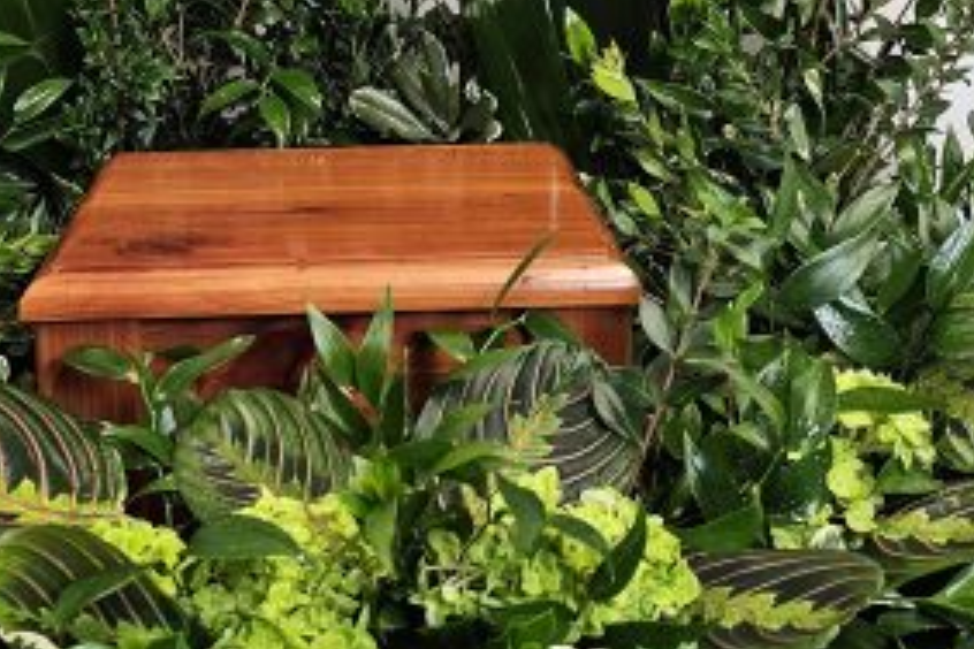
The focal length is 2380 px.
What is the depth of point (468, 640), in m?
0.826
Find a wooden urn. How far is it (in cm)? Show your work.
Position in the image: (319, 260)
Edges: (29, 288), (602, 233)
Size in the image = √((602 - 29)² + (288 - 233)²) = 576 px
True size ≈ 23.2 cm
Distance = focal length · true size / size in the image = 2380 · 23.2 / 576 = 95.9 cm
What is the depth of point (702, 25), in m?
1.100
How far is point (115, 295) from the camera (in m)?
0.928
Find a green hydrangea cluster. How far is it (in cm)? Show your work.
Position in the image: (550, 557)
Edges: (426, 550), (689, 567)
Size in the image = √((689 - 426)² + (567 - 550)²) = 264 px
True size ≈ 9.0 cm
Distance = focal length · true size / size in the image = 2380 · 9.0 / 264 = 81.1 cm
